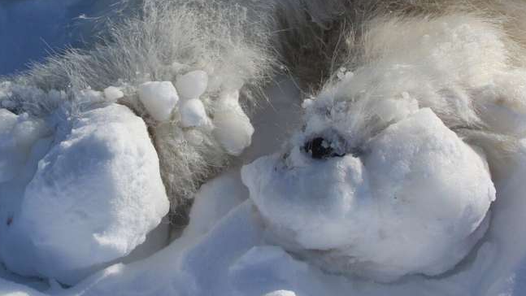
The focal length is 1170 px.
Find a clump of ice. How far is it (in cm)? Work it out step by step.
Location: (379, 202)
Edge pixels: (257, 206), (493, 194)
Apparent size = √((493 - 257)² + (206 - 194)²) = 236 px
Actual size ≈ 27.0 cm
Depth = focal length × actual size / apparent size = 1170 × 27.0 / 236 = 133.9 cm
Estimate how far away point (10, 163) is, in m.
1.388
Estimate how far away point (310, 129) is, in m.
1.382
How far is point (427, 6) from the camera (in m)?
1.567
